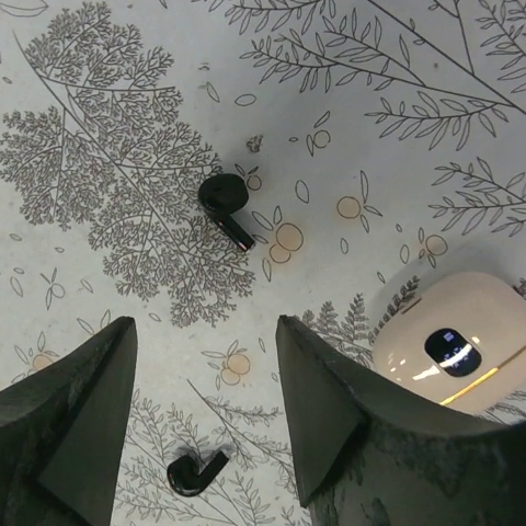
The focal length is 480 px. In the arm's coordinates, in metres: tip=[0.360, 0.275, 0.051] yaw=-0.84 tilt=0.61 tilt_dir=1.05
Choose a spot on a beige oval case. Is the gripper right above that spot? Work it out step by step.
Beige oval case: at (461, 347)
Where the gripper would land: (231, 281)
Gap right in the image ~ 0.081 m
Gap up in the image ~ -0.010 m
Image right, in the arm's axes = (cos(yaw), sin(yaw)) = (cos(-0.84), sin(-0.84)) = (0.667, -0.745)
Image up, in the arm's axes = (-sin(yaw), cos(yaw)) = (0.745, 0.667)
Move = gap right * image right + gap up * image up = 0.081 * (0.667, -0.745) + (-0.010) * (0.745, 0.667) = (0.047, -0.067) m
New position = tip + move = (0.360, 0.275) + (0.047, -0.067) = (0.407, 0.208) m
Length of the move = sqrt(0.047**2 + (-0.067)**2) = 0.082 m
Lined up (within 0.02 m)? 0.082 >= 0.02, so no
